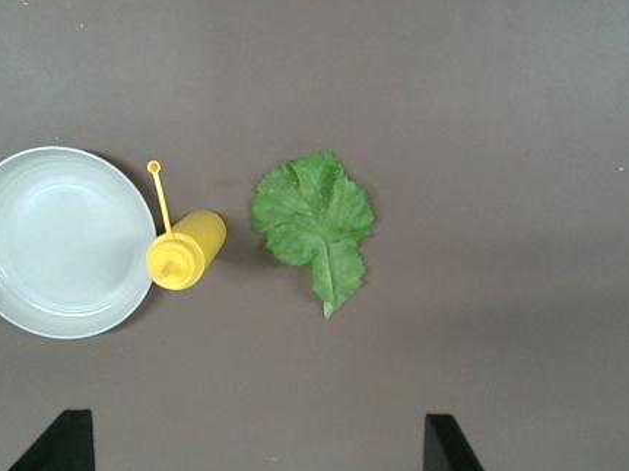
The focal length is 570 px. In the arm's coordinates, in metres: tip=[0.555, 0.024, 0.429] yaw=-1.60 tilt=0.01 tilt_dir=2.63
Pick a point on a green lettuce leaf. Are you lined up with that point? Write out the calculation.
Green lettuce leaf: at (313, 215)
Going straight down, the gripper lands at: (288, 229)
Gap right in the picture ≈ 0.025 m
Gap up in the picture ≈ 0.014 m
Picture right, in the arm's axes = (cos(yaw), sin(yaw)) = (cos(-1.60), sin(-1.60)) = (-0.029, -1.000)
Picture up, in the arm's axes = (-sin(yaw), cos(yaw)) = (1.000, -0.029)
Move = gap right * picture right + gap up * picture up = 0.025 * (-0.029, -1.000) + 0.014 * (1.000, -0.029) = (0.013, -0.025) m
Goal = tip + move = (0.555, 0.024) + (0.013, -0.025) = (0.568, -0.001) m
Length of the move = sqrt(0.013^2 + (-0.025)^2) = 0.028 m
Lined up (within 0.02 m)? 0.028 >= 0.02, so no
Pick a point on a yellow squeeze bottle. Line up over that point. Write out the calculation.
Yellow squeeze bottle: at (178, 255)
Going straight down, the gripper lands at: (288, 229)
Gap right in the picture ≈ -0.083 m
Gap up in the picture ≈ 0.000 m
Picture right, in the arm's axes = (cos(yaw), sin(yaw)) = (cos(-1.60), sin(-1.60)) = (-0.029, -1.000)
Picture up, in the arm's axes = (-sin(yaw), cos(yaw)) = (1.000, -0.029)
Move = gap right * picture right + gap up * picture up = -0.083 * (-0.029, -1.000) + 0.000 * (1.000, -0.029) = (0.002, 0.083) m
Goal = tip + move = (0.555, 0.024) + (0.002, 0.083) = (0.557, 0.107) m
Length of the move = sqrt(0.002^2 + 0.083^2) = 0.083 m
Lined up before moving (within 0.02 m)? 0.083 >= 0.02, so no
